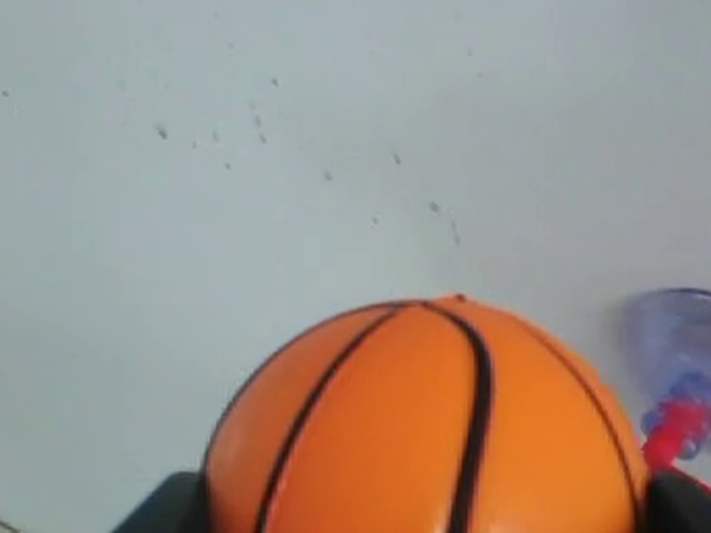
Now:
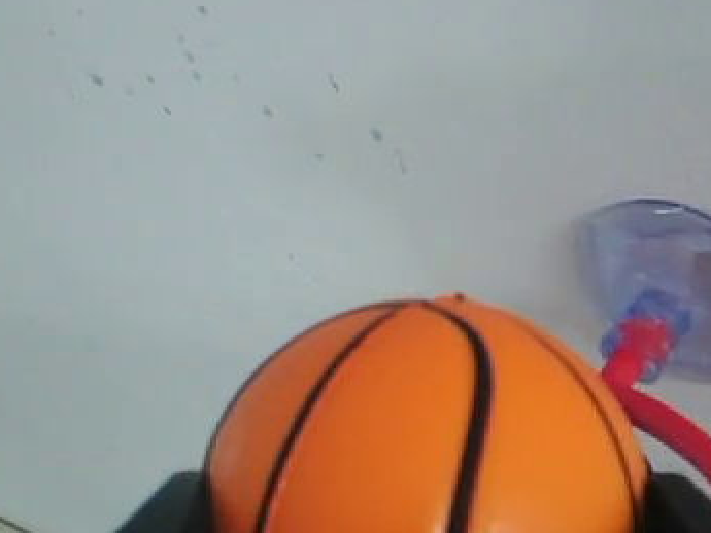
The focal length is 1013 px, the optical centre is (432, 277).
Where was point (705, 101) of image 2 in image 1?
out of view
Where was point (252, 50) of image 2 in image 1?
[318, 119]
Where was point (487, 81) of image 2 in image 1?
[547, 168]
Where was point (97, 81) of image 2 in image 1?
[160, 131]
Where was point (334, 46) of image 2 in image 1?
[400, 123]
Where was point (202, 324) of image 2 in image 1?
[241, 362]
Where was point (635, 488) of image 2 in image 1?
on the gripper
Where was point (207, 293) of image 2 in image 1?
[248, 334]
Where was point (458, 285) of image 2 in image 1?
hidden
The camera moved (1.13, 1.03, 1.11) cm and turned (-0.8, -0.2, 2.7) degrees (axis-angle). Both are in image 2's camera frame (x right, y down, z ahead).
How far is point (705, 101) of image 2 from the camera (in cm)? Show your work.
Same point in image 1: out of view, so can't triangulate
Estimated depth: about 15.3 cm
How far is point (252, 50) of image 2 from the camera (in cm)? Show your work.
Same point in image 1: (318, 119)
Lens distortion: small
Corrected for the turn = (318, 119) rotated by (0.8, 0.2, -2.7) degrees = (314, 110)
Shift in x = 314 - 252 = 62 px
Pixels from centre = 314 - 432 = -118 px
Depth = (focal length * move right - pixels from centre * move ahead) / shift = (1013 * 1.13 - (-118) * 1.11) / 62 = (1144.69 - (-130.98)) / 62 = 1275.67 / 62 = 20.6 cm
